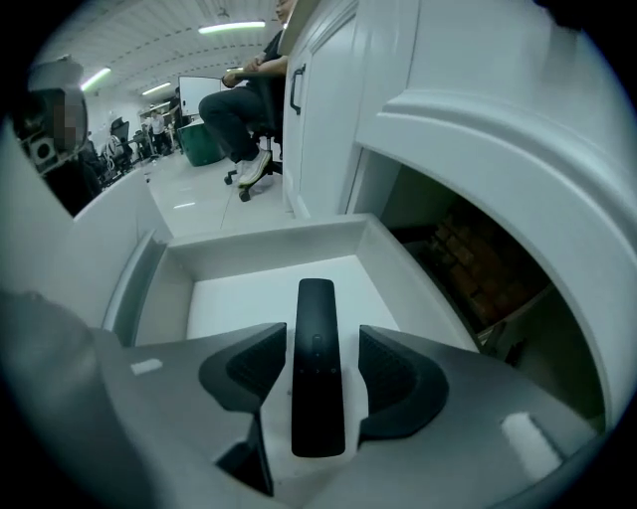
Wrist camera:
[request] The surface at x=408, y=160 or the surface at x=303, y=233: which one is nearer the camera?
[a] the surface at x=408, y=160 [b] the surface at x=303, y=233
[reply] [a] the surface at x=408, y=160
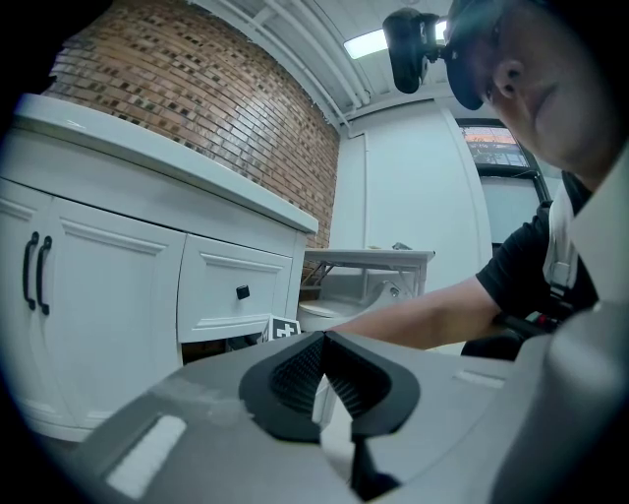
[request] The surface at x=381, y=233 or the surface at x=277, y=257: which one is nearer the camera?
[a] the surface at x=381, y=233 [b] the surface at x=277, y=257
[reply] [b] the surface at x=277, y=257
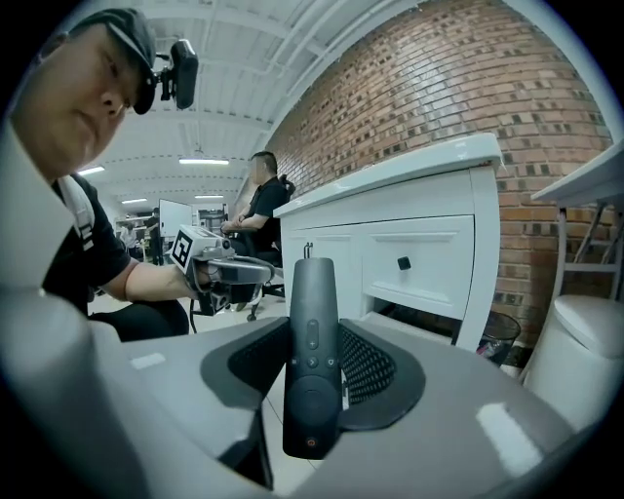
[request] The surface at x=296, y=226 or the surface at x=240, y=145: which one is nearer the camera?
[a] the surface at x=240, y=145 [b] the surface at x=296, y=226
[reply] [b] the surface at x=296, y=226
